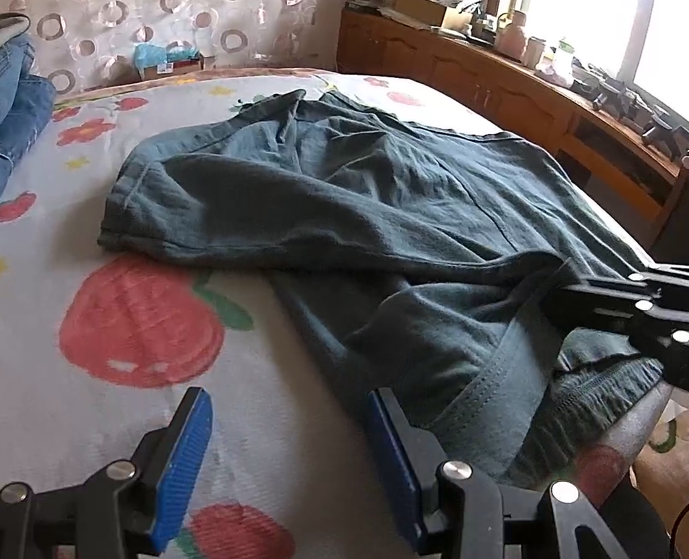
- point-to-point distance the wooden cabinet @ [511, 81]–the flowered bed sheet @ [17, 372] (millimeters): 1546
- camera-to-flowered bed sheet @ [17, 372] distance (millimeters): 105
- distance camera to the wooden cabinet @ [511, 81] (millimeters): 1191
